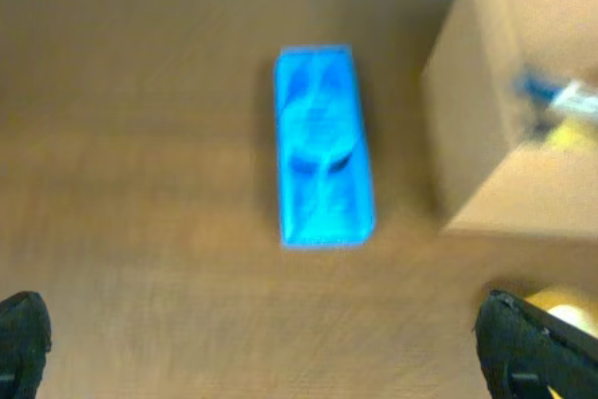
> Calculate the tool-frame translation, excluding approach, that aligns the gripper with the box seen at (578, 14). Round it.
right: 20 centimeters, up: 3 centimeters
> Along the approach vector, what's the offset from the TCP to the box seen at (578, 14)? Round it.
23 centimeters
